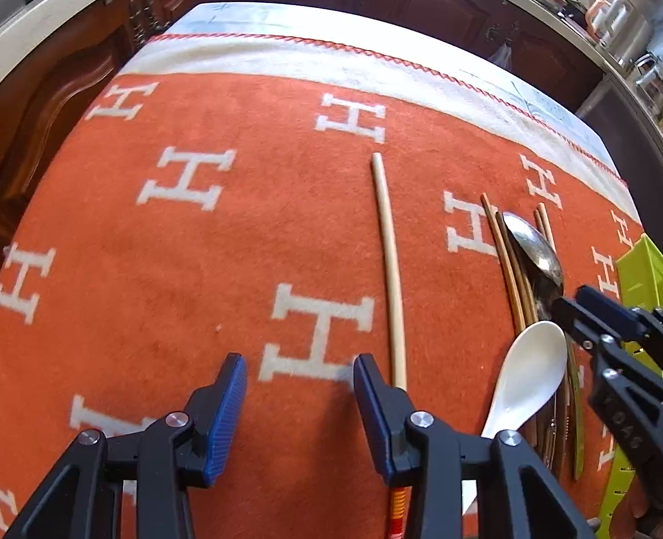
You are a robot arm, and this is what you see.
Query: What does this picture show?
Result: A robot gripper's black jaws reach over a table with an orange cloth patterned with pale H shapes, where a lone chopstick lies apart from a group of spoons and more chopsticks.
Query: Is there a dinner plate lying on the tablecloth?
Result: No, there is no plate on the tablecloth.
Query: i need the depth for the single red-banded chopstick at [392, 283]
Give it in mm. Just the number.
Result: 149
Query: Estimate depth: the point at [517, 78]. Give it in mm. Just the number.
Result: 323
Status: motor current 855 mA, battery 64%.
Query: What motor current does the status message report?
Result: 855 mA
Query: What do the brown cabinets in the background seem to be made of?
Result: They seem to be made of wood.
